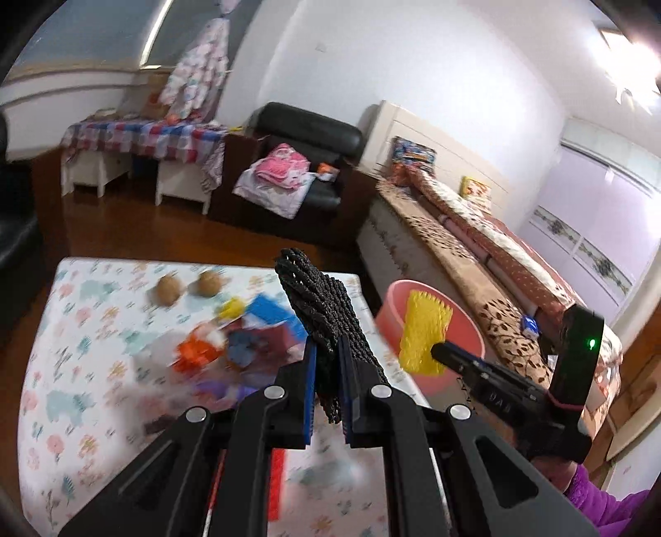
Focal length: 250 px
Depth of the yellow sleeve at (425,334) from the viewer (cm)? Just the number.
22.6

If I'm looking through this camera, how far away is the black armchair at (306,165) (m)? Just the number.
1.501

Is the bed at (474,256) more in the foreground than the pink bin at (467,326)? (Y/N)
N

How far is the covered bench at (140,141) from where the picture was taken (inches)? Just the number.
40.1

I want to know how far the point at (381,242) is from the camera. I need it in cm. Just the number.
129.5

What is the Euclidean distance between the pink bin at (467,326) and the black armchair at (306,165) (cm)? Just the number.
138.8

